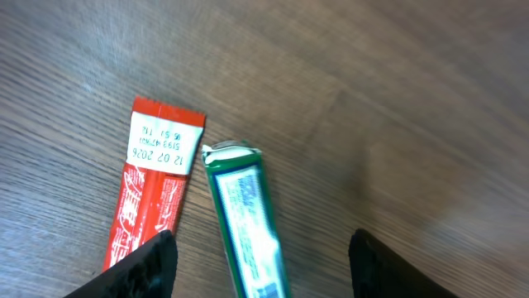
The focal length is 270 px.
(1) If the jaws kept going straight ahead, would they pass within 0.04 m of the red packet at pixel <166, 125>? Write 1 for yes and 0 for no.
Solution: 0
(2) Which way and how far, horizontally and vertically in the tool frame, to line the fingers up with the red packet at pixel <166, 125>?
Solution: 0.047 m left, 0.025 m up
